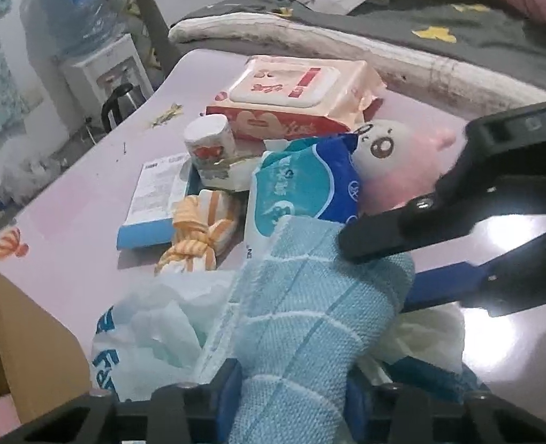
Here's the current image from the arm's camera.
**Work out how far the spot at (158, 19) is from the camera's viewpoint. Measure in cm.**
Approx. 162.6 cm.

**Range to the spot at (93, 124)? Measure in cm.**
Approx. 167.4 cm.

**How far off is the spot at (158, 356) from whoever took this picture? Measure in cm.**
Approx. 19.3 cm.

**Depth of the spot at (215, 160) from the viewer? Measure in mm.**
Approx. 397 mm.

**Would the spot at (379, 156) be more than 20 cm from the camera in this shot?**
Yes.

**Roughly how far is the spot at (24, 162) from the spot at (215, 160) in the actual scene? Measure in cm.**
Approx. 155.2 cm.

